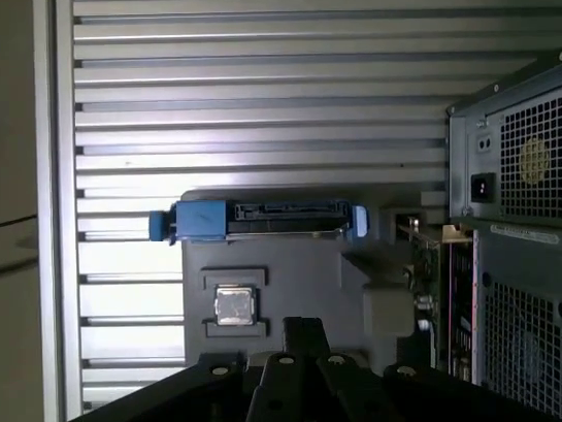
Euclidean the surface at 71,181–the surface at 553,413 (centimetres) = 39.9
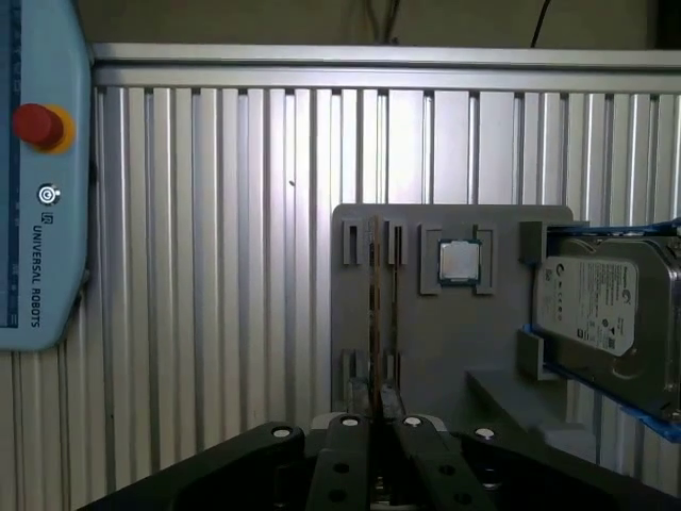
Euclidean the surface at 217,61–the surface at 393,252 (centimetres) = 21.7
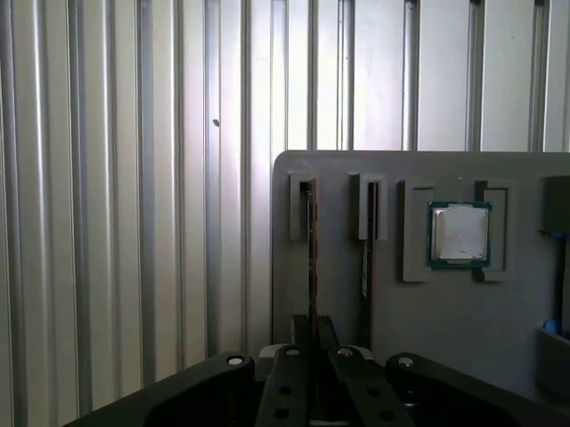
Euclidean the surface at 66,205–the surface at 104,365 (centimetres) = 10.0
